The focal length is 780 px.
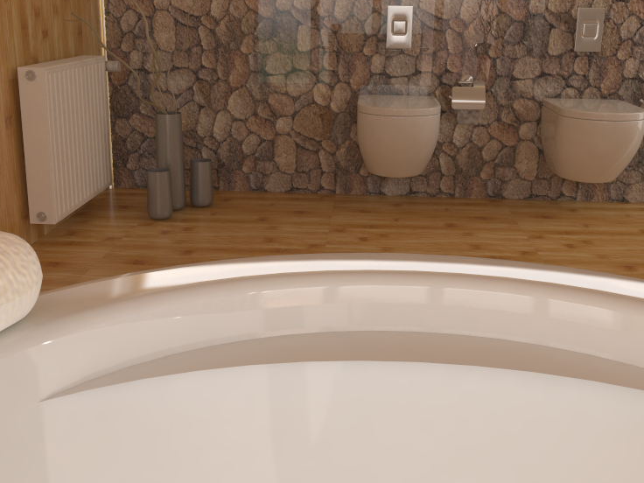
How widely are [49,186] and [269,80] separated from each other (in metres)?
1.28

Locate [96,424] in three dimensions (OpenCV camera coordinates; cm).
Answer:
(-19, 15, 65)

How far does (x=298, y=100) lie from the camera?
3790 millimetres

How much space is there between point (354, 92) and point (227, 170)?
0.75 meters

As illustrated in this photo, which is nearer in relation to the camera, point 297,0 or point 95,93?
point 95,93

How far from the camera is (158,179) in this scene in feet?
11.0

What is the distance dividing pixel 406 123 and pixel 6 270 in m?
2.83

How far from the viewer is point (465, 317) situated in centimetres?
74

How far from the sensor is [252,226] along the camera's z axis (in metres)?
3.36

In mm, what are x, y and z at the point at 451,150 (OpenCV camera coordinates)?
(640, -447, 3819)

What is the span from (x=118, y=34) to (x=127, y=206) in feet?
2.83

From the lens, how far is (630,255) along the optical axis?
3.05 meters

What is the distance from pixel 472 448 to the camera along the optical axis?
29.7 inches

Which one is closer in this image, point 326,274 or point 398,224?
point 326,274

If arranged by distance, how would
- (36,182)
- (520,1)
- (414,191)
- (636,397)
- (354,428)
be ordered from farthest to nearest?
(414,191) > (520,1) > (36,182) > (354,428) > (636,397)

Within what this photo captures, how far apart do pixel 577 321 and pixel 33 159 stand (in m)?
2.60

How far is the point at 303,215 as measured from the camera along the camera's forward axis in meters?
3.54

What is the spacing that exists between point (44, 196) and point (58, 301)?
96.6 inches

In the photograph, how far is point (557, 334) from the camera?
71cm

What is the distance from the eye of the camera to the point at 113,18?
3.73 m

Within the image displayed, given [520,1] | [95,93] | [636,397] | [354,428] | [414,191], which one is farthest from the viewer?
[414,191]

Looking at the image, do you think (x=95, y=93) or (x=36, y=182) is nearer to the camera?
(x=36, y=182)

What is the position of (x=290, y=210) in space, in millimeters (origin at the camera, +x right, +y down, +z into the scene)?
(-146, -146, 3627)
